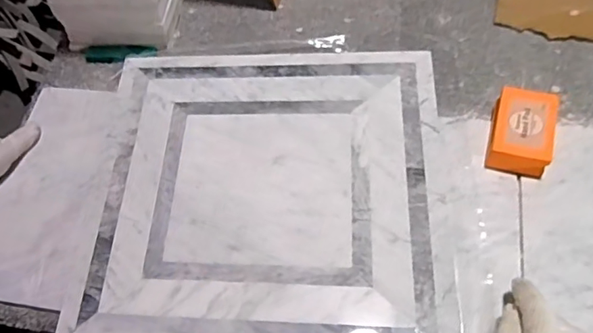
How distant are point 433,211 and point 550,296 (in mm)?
136

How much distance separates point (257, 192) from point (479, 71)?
0.335 m

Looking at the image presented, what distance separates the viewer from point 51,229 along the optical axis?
55.7 centimetres

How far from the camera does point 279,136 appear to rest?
0.609 meters

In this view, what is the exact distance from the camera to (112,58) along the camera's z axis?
71.5 centimetres

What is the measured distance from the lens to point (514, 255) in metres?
0.538

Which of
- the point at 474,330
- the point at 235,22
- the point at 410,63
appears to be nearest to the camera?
the point at 474,330

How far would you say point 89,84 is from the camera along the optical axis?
0.696 m

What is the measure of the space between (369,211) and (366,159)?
67mm

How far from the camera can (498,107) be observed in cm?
61.2

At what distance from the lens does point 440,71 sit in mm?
685

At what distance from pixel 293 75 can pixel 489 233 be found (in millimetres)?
302

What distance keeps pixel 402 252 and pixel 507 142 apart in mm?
174

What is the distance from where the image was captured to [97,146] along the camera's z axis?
615 millimetres

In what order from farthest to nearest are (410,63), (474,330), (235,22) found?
(235,22)
(410,63)
(474,330)

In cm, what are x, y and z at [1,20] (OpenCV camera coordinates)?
(-97.6, -47.9, 165.1)

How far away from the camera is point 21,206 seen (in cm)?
57.8

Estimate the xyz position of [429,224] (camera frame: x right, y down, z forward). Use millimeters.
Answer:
(137, 63, 538)

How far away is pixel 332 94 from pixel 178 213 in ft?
0.784

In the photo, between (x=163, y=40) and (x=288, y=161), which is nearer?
(x=288, y=161)

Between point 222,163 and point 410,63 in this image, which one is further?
point 410,63

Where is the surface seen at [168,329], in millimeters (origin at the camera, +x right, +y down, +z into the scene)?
(-129, 163, 477)
